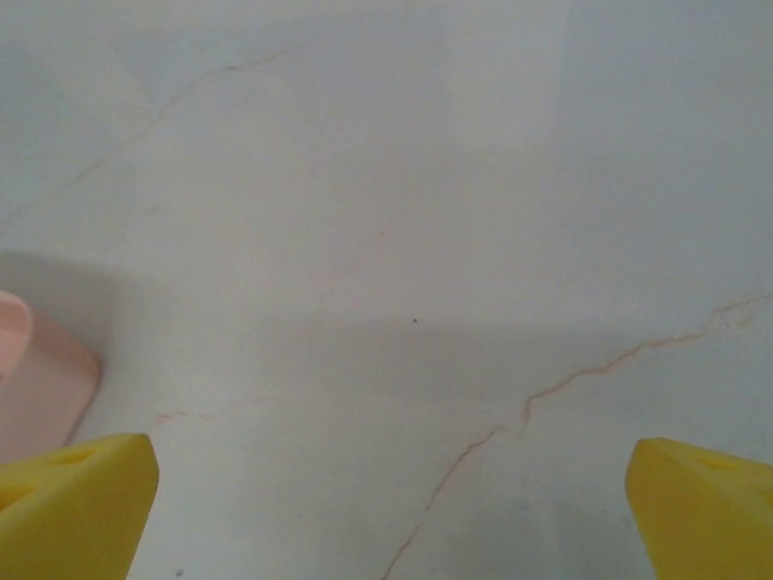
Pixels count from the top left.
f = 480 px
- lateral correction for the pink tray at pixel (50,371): left
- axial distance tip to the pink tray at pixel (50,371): 7 cm
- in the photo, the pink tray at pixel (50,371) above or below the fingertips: above
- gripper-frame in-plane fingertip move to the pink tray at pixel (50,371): left 12 cm and down 3 cm
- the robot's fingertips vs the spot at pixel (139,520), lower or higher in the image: higher
